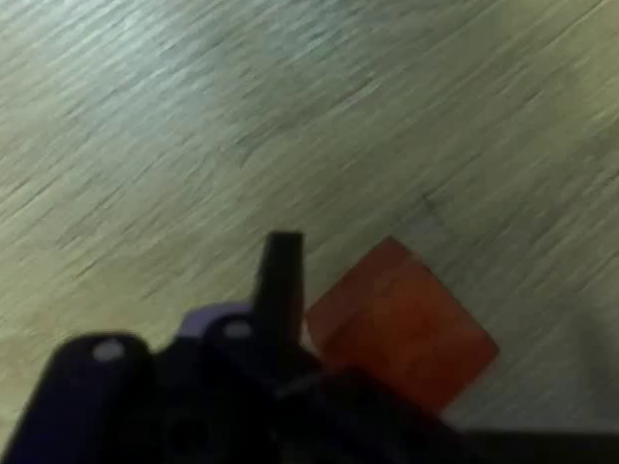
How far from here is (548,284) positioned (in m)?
0.244

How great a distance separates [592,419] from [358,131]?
0.418 ft

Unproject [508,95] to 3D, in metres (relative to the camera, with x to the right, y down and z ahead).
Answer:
(0.065, -0.045, 0.235)

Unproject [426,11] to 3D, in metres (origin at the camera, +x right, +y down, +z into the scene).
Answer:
(0.037, -0.071, 0.230)

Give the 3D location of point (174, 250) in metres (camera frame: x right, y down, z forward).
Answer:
(-0.042, 0.006, 0.232)

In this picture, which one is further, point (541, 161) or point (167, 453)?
point (541, 161)

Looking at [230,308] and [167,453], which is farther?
[230,308]

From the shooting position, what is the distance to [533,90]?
23.6 centimetres

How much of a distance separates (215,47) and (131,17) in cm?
2.6

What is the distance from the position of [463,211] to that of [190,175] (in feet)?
0.290

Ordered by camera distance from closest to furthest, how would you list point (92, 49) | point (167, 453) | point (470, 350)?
point (167, 453), point (470, 350), point (92, 49)

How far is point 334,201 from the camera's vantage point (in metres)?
0.234

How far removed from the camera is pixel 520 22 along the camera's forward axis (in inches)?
9.17

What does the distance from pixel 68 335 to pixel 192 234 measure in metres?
0.049

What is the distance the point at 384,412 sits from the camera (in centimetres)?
9.0

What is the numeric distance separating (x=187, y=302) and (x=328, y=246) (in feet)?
0.156

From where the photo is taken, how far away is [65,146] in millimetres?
226

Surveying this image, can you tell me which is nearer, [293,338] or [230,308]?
[293,338]

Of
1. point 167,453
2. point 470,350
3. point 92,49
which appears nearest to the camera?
point 167,453

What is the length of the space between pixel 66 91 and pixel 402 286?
11.6 centimetres

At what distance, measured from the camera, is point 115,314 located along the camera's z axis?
0.233 meters

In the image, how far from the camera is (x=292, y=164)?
0.232m

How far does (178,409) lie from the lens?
11.4 cm
